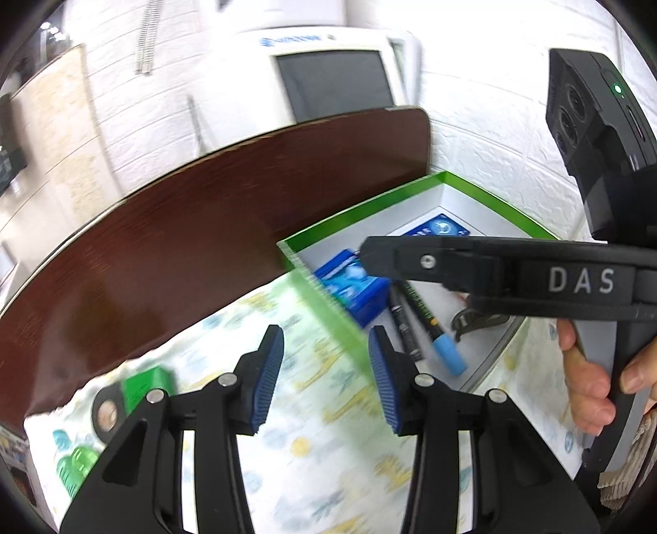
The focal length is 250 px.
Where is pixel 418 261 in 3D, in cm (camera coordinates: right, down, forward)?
(3.4, -0.3, 9.2)

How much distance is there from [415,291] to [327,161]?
15.9 centimetres

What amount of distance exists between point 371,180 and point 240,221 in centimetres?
15.7

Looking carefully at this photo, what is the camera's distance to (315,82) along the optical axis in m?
0.218

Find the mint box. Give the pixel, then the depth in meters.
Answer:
(353, 284), 0.212 meters

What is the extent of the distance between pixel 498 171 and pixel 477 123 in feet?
0.227

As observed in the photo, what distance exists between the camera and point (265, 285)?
0.876 ft

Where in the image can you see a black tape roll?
(107, 411)

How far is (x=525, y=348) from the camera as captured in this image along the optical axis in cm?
19.7

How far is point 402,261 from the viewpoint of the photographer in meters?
0.098

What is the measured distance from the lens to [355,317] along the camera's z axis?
0.686 ft

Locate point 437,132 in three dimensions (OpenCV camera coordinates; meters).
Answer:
(0.159, -0.201, 0.308)

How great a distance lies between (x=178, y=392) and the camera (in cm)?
19.9

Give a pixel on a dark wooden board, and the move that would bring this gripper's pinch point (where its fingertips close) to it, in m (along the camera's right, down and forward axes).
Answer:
[185, 255], offset (-0.125, -0.046, 0.062)

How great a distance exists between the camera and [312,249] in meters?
0.267

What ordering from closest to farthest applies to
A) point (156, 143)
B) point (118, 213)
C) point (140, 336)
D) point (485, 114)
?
point (118, 213)
point (140, 336)
point (485, 114)
point (156, 143)

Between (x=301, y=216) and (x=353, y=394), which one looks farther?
(x=301, y=216)

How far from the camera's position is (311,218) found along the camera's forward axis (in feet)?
0.845

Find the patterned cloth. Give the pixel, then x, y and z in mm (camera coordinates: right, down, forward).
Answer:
[312,452], at (-14, 149, 164)

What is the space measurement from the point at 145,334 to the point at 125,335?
23 mm

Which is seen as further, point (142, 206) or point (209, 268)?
point (209, 268)
